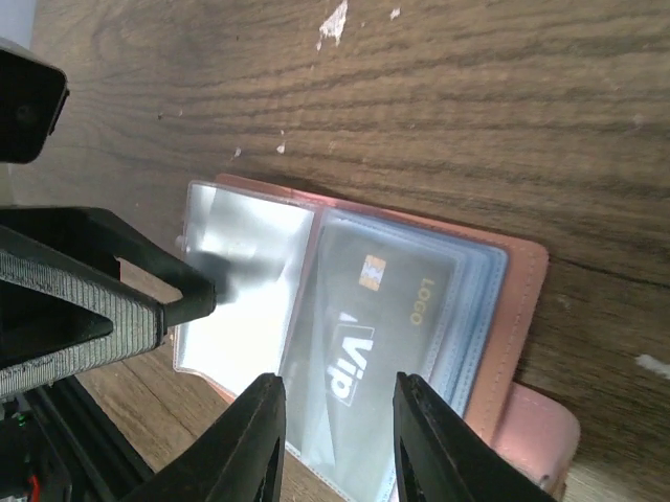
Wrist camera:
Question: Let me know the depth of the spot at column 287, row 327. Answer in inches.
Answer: 6 inches

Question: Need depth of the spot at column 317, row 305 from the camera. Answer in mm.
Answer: 152 millimeters

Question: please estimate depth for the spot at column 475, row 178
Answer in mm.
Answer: 132 millimeters

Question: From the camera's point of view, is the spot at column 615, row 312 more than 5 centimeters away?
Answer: yes

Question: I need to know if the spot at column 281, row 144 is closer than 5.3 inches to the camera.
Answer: no

